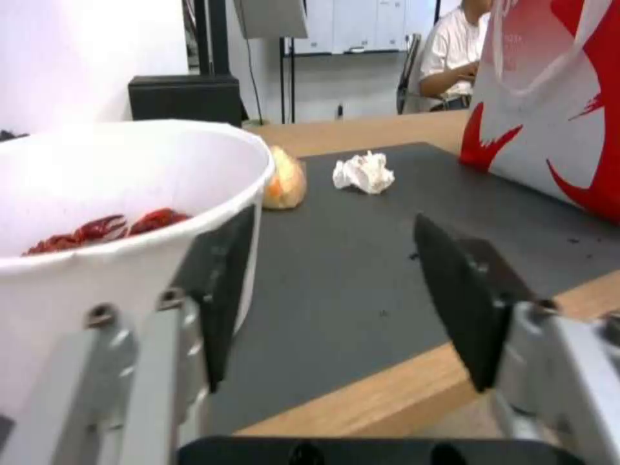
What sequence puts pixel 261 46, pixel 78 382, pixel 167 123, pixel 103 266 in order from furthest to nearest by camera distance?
pixel 261 46 > pixel 167 123 > pixel 103 266 > pixel 78 382

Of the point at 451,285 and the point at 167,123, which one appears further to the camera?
the point at 167,123

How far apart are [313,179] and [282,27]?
1.53m

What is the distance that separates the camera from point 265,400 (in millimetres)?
193

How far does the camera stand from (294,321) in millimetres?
245

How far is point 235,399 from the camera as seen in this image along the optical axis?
192mm

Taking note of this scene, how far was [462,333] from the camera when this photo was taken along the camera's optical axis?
3.87 inches

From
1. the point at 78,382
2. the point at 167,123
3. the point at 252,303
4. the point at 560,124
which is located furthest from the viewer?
the point at 560,124

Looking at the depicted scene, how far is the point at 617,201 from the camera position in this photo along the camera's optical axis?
353 millimetres

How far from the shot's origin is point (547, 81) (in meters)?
0.38

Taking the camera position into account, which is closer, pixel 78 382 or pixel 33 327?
pixel 78 382

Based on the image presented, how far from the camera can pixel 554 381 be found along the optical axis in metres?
0.07

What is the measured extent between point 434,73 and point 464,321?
2233 mm

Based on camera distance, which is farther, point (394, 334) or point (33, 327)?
point (394, 334)

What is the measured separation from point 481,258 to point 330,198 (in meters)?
0.33

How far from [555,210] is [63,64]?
34.00 inches

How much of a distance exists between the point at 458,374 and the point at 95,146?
0.34m

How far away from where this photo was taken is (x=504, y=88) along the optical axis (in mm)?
427

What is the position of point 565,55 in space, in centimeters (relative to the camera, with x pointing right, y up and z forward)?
(28.9, 15.1, 35.0)

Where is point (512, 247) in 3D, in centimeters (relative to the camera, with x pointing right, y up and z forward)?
(21.4, -1.1, 32.7)

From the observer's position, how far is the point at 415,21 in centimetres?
328.7

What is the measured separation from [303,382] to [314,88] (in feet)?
10.31

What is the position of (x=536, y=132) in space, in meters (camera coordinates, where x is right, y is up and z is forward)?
(0.298, 0.101, 0.408)
